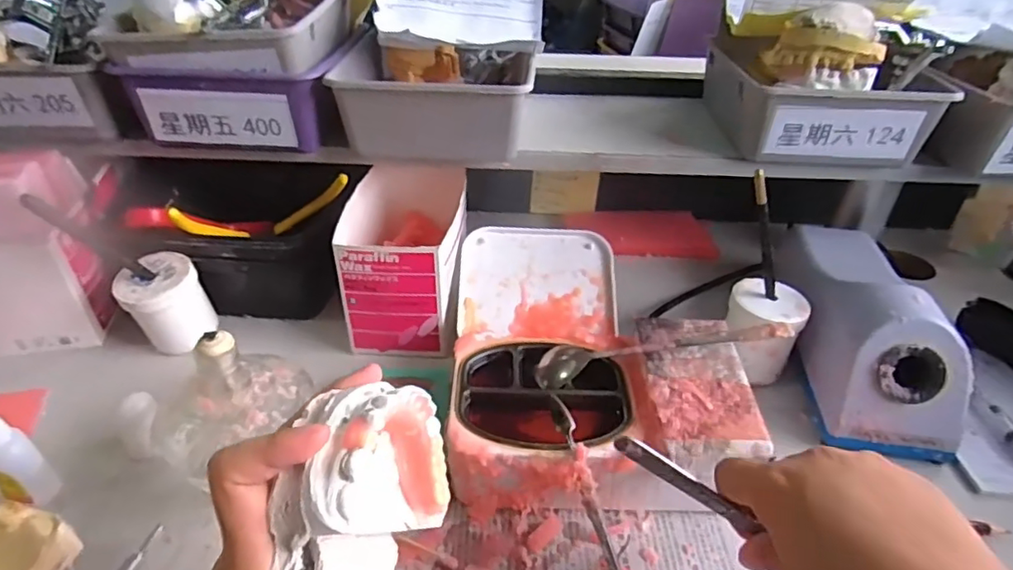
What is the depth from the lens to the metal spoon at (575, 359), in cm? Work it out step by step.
Edges: (535, 380), (787, 323)
True span across the line of sight ≈ 17.4 cm
Span in the image = √((787 - 535)² + (380 - 323)²) = 258 px
Focal length ≈ 580 px
Distance from the camera = focal length · true span / span in the image = 580 · 17.4 / 258 = 39.1 cm
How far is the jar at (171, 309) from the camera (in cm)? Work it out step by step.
Edges: (123, 268), (193, 350)
True span across the line of sight ≈ 8.4 cm
Span in the image = √((193 - 123)² + (350 - 268)²) = 108 px
Distance from the camera = focal length · true span / span in the image = 580 · 8.4 / 108 = 45.1 cm
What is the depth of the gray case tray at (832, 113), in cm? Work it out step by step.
Edges: (706, 61), (963, 99)
True span across the line of sight ≈ 22.5 cm
Span in the image = √((963 - 706)² + (99 - 61)²) = 260 px
Distance from the camera = focal length · true span / span in the image = 580 · 22.5 / 260 = 50.2 cm
